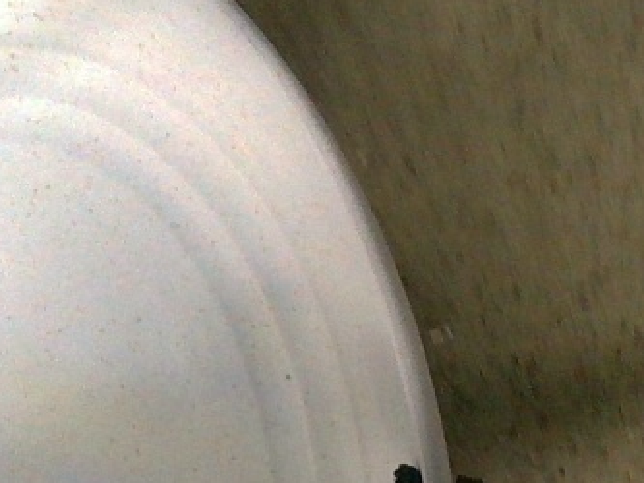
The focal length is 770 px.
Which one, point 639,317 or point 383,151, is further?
point 383,151

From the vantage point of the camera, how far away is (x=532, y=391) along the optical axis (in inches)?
6.70

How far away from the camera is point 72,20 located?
0.460ft

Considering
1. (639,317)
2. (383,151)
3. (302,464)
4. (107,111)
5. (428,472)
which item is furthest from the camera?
(383,151)

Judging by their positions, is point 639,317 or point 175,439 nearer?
point 175,439

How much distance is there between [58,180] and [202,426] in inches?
2.12

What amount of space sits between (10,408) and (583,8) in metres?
0.154

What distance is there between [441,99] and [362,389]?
103 millimetres

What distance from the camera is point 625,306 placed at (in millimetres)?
167

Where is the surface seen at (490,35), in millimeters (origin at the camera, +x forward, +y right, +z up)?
(194, 41, 50)

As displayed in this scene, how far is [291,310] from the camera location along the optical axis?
0.394 ft

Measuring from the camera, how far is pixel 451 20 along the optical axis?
0.199 metres

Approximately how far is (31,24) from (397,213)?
0.090 meters

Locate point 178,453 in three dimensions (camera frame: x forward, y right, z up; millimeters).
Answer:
(127, -24, -35)

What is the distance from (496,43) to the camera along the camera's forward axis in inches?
7.59

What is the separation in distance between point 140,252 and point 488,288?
8.3 centimetres

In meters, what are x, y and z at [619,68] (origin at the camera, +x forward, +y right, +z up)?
(0.180, 0.069, 0.040)

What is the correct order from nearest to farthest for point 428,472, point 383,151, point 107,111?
point 428,472
point 107,111
point 383,151

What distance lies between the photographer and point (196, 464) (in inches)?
4.93

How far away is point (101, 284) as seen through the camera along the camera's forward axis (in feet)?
0.451

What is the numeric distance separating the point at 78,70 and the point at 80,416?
0.203 feet

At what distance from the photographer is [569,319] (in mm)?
171
